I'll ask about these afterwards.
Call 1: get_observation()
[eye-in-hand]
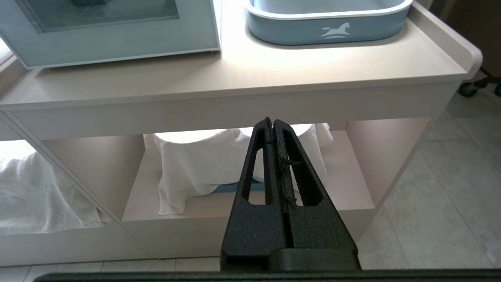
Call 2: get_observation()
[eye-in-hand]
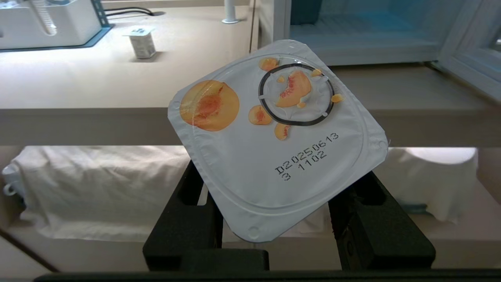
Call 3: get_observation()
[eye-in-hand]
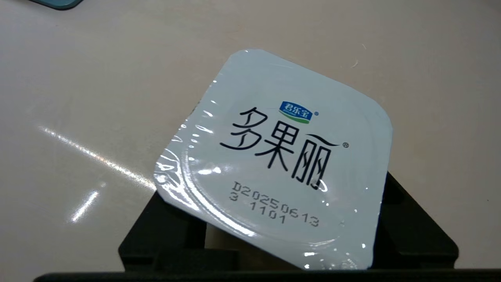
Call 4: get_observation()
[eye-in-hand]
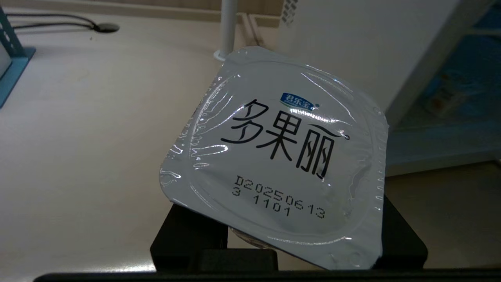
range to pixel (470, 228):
34.1 centimeters
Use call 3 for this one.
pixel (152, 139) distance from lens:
14.7 centimeters
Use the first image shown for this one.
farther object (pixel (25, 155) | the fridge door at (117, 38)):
pixel (25, 155)
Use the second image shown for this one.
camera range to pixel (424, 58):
54.3 centimeters
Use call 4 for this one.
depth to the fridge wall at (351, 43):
31.3 centimeters
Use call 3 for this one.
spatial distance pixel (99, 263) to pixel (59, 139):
7.4 centimeters
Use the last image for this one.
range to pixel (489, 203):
37.3 centimeters
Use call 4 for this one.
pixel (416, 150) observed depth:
34.8 centimeters
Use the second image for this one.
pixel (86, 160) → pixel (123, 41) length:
39.7 centimeters
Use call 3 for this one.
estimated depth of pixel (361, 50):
20.0 centimeters
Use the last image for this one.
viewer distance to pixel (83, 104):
38.9 centimeters
